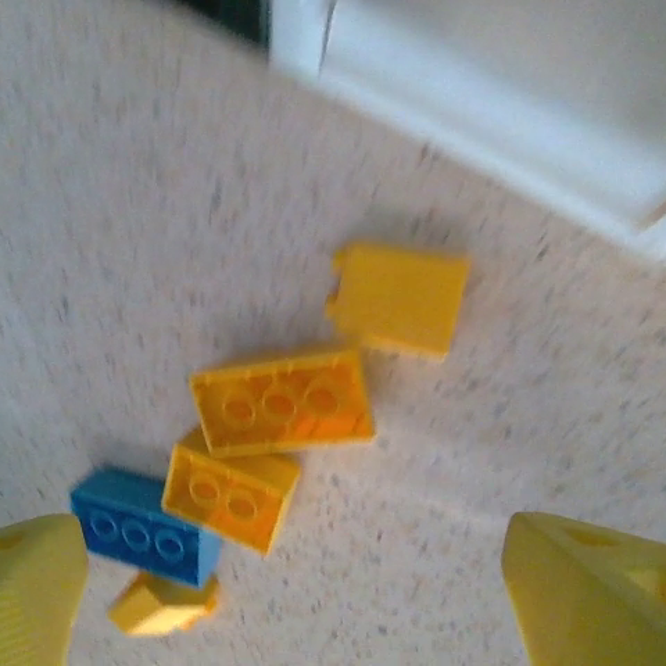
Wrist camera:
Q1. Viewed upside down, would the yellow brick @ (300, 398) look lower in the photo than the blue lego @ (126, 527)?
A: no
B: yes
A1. B

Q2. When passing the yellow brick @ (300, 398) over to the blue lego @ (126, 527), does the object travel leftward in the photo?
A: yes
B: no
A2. A

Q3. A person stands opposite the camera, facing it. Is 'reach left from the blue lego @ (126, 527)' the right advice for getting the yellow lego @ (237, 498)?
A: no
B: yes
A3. B

